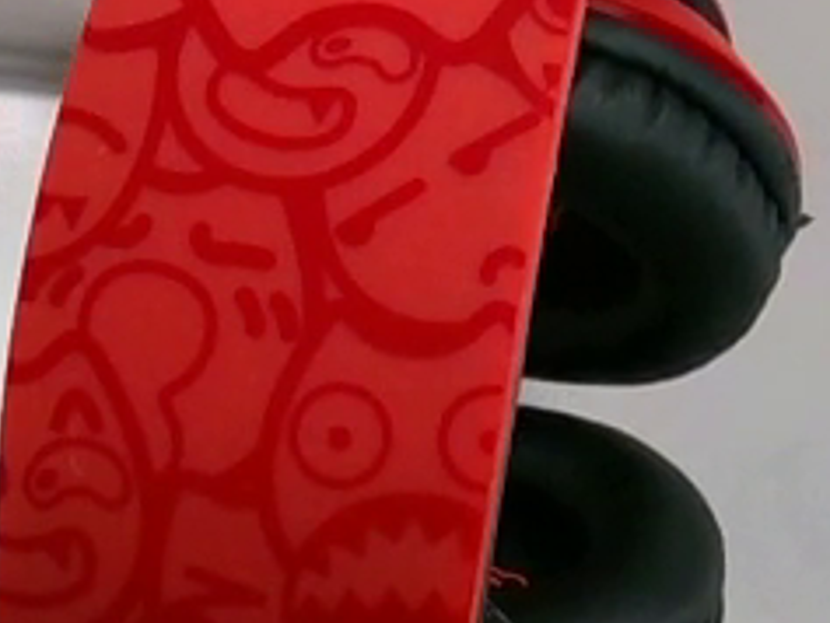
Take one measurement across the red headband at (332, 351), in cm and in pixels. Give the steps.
Actual span ≈ 3.7 cm
Edge pixels: (23, 296), (516, 385)
Apparent span = √((516 - 23)² + (385 - 296)²) = 501 px
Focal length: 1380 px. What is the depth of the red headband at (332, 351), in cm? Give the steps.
Depth = focal length × actual span / apparent span = 1380 × 3.7 / 501 = 10.2 cm
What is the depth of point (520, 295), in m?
0.093
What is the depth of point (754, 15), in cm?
87.3
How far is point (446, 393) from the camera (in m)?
0.094
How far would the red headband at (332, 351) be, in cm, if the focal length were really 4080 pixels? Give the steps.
Depth = focal length × actual span / apparent span = 4080 × 3.7 / 501 = 30.1 cm
